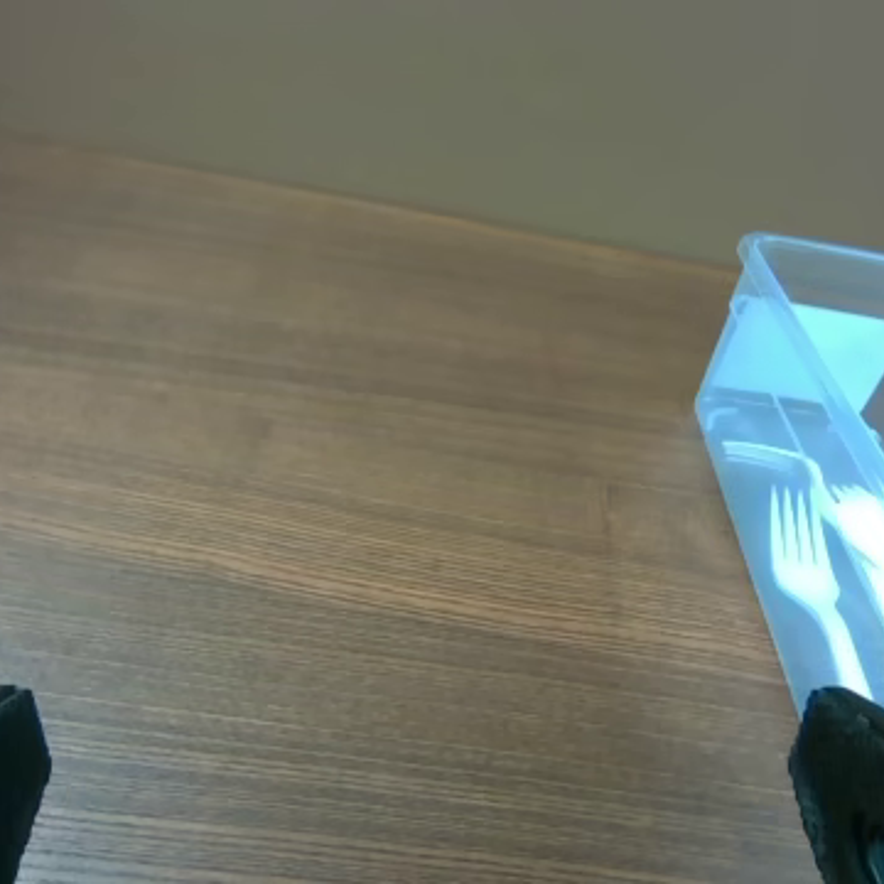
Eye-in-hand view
Query: how far sideways is the fork container located at x=757, y=421 from the tool tip
Give it in millimetres. Roughly is fine.
Result: right by 154mm
Query: Tell me the along-axis distance from the gripper's tips to the fork container located at x=757, y=421. Give it in millimetres. Roughly is fine.
Result: 265mm
